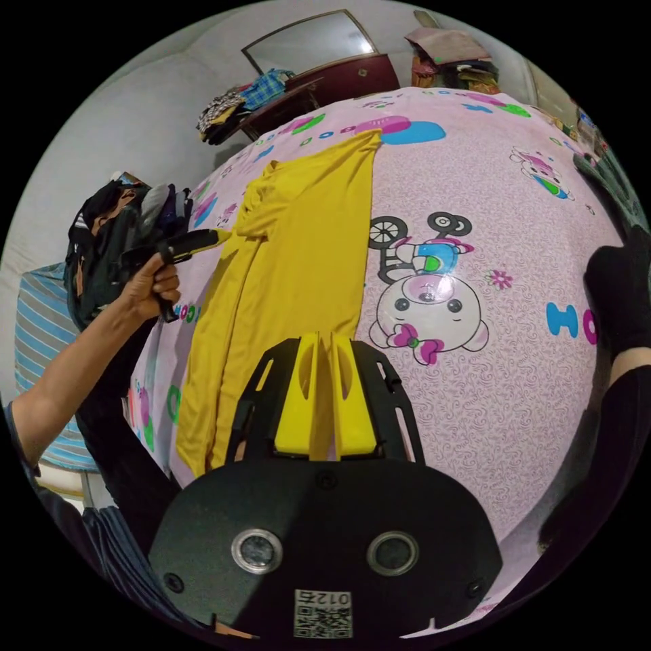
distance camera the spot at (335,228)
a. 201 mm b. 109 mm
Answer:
a.
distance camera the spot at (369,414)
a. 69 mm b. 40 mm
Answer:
a.
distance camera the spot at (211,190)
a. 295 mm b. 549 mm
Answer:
b.
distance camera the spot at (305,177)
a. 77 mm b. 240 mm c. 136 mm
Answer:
b.
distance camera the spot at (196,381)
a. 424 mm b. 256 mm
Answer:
b.
